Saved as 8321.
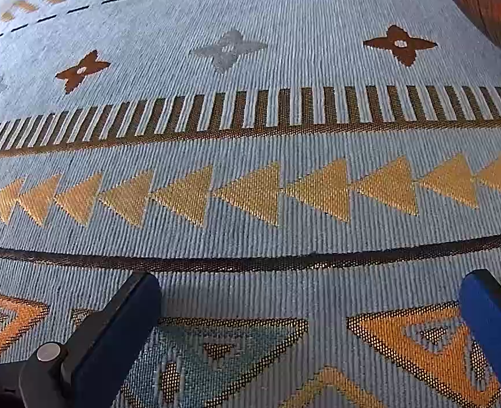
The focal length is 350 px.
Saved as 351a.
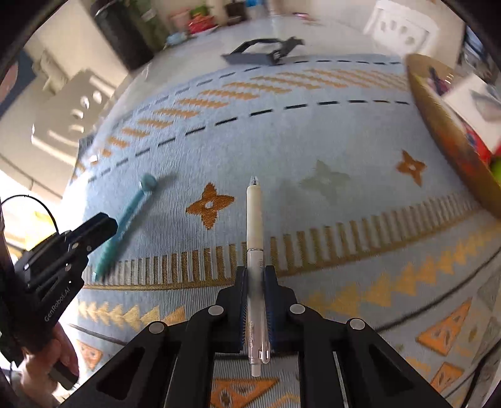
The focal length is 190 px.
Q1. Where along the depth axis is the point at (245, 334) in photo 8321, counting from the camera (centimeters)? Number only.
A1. 10.9

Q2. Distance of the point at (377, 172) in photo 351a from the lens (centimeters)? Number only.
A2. 14.3

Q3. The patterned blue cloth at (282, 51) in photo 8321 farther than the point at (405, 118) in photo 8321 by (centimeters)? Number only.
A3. 3.5

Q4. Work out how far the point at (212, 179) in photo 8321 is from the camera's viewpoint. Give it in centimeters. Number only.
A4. 14.2

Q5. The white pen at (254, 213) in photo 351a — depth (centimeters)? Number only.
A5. 13.9

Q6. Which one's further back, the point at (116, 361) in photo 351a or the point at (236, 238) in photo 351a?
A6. point at (236, 238) in photo 351a

